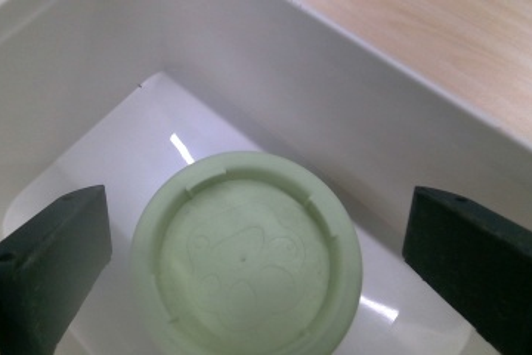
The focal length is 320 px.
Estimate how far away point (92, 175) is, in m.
0.20
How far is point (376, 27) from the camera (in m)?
0.23
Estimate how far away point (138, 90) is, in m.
0.22
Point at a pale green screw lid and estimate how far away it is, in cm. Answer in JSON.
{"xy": [247, 265], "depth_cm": 11.5}
